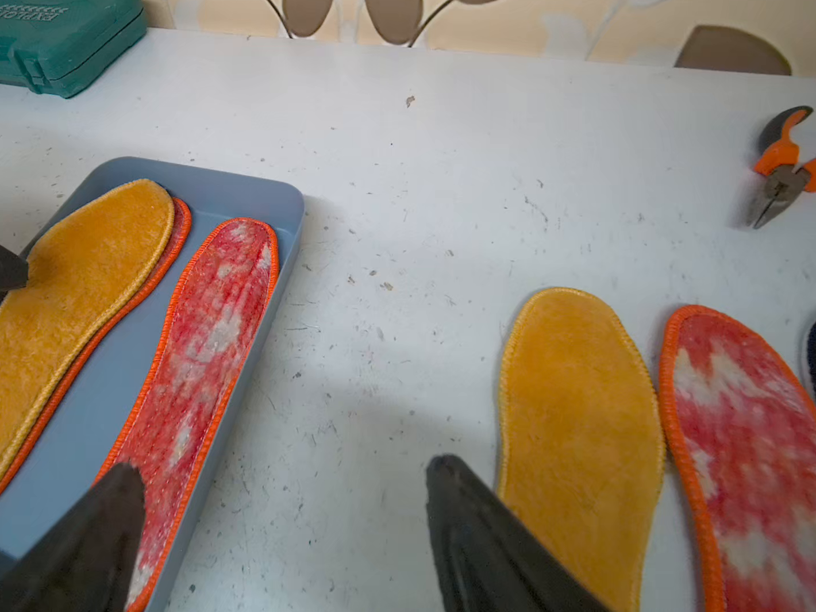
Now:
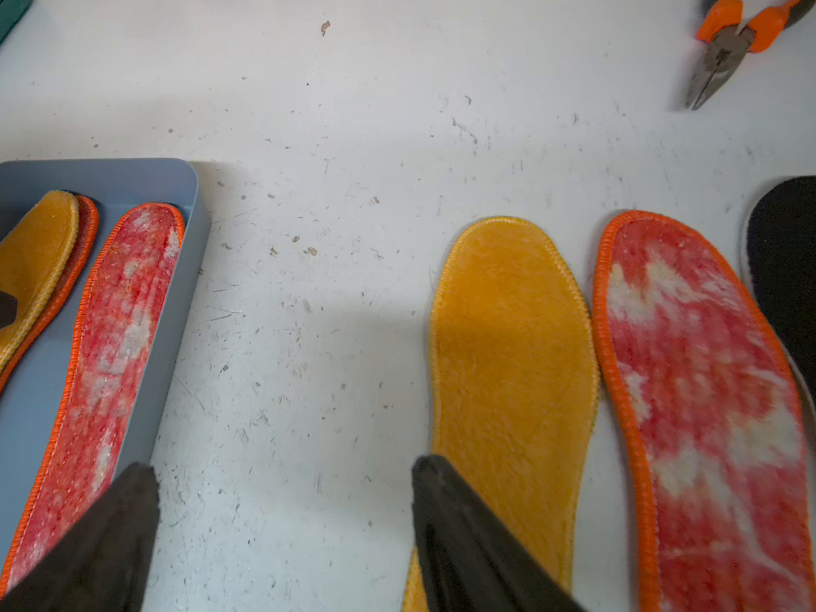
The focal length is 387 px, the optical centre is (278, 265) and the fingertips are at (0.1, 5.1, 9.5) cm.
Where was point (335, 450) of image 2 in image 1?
[401, 470]
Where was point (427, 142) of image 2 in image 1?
[501, 213]
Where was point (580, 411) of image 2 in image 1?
[647, 476]
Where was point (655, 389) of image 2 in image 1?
[721, 469]
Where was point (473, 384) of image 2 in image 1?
[543, 432]
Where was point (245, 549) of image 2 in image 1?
[305, 548]
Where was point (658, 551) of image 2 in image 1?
out of view
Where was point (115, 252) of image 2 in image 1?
[211, 254]
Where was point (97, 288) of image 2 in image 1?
[191, 282]
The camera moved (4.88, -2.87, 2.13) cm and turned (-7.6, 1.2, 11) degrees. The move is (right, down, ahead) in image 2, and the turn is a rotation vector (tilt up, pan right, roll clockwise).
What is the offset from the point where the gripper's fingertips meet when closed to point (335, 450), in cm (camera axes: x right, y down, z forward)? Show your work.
Same point in image 1: (401, 470)
Lens distortion: small
Without the rotation = (401, 470) rotated by (7.6, -1.2, -11) degrees = (416, 383)
Shift in x = 416 − 335 = 81 px
Pixels from centre = 416 − 278 = 138 px
Depth = (focal length × move right − pixels from centre × move ahead) ÷ shift = (387 × 4.88 − 138 × 2.13) ÷ 81 = (1888.56 − 293.94) ÷ 81 = 1594.62 ÷ 81 = 19.7 cm
Right of the camera ≈ 2.9 cm
Down from the camera ≈ 8.8 cm
From the fingertips = (right, down, depth) − fingertips = (2.9, 8.8, 19.7) − (0.1, 5.1, 9.5) = (2.8, 3.7, 10.2) cm
Would the fingertips close on that exact spot? no
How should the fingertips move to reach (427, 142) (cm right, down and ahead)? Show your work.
Same point in image 1: (501, 213)
Lens distortion: small
Without the rotation = (501, 213) rotated by (7.6, -1.2, -11) degrees = (479, 118)
Shift in x = 479 − 427 = 52 px
Pixels from centre = 479 − 278 = 201 px
Depth = (focal length × move right − pixels from centre × move ahead) ÷ shift = (387 × 4.88 − 201 × 2.13) ÷ 52 = (1888.56 − 428.13) ÷ 52 = 1460.43 ÷ 52 = 28.1 cm
Right of the camera ≈ 10.8 cm
Down from the camera ≈ -8.3 cm
From the fingertips = (right, down, depth) − fingertips = (10.8, -8.3, 28.1) − (0.1, 5.1, 9.5) = (10.7, -13.4, 18.6) cm
Would the fingertips close on that exact spot? no
